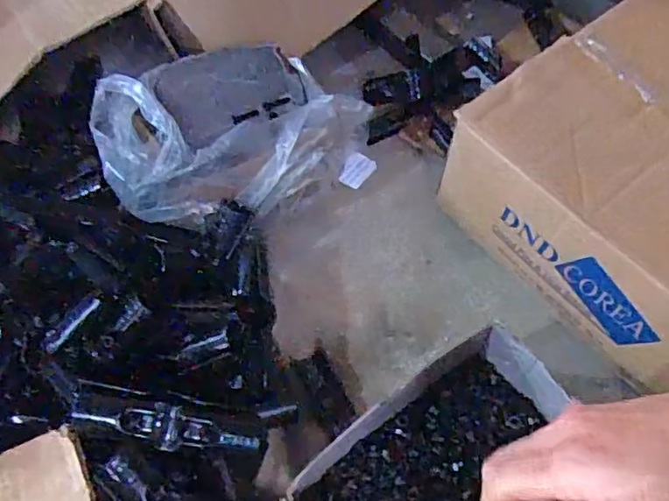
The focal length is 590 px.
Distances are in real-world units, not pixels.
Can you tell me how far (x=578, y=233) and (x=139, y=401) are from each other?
34.3 cm

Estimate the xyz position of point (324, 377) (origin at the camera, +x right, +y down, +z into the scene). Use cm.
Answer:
(-0.9, 11.3, 52.1)

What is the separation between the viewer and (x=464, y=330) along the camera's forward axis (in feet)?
1.799

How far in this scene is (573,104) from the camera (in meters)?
0.491

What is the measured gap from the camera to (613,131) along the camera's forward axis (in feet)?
1.581

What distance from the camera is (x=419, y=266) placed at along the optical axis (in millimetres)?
583

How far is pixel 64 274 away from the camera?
48.1 centimetres

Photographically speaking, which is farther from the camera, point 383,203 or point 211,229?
point 383,203

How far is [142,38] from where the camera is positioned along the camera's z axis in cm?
61.5

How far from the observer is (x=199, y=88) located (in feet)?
2.130

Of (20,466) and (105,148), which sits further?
(105,148)

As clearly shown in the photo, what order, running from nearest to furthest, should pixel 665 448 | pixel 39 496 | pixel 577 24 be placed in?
pixel 665 448 → pixel 39 496 → pixel 577 24

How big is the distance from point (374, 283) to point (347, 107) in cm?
17.3

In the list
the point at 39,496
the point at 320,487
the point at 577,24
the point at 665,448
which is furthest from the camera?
the point at 577,24

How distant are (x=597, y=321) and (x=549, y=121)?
16.6cm

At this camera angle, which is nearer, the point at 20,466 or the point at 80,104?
the point at 20,466

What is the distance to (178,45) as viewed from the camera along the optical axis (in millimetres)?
637

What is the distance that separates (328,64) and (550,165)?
1.139ft

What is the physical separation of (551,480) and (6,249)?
0.426 meters

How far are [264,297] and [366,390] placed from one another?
0.122 meters

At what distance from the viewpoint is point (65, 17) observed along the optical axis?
0.606m

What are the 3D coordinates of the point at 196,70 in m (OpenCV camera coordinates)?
(-0.147, -0.192, 0.629)

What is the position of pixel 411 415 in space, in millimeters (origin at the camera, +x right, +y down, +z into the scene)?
(62, 133, 473)
